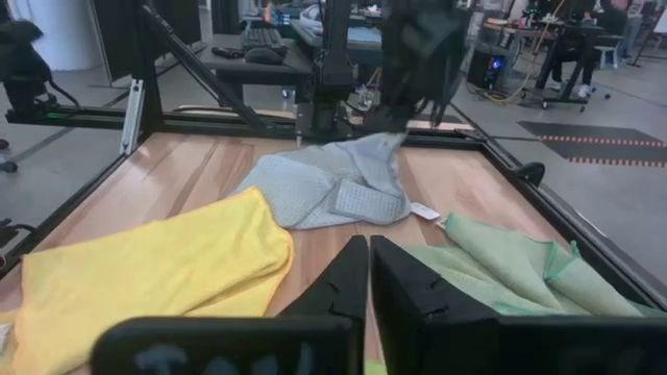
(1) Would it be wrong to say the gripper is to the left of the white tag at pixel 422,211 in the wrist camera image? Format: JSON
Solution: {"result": "no"}
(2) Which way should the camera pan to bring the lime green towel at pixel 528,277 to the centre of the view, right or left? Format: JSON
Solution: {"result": "right"}
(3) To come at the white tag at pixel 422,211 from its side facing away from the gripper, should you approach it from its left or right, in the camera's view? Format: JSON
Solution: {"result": "right"}
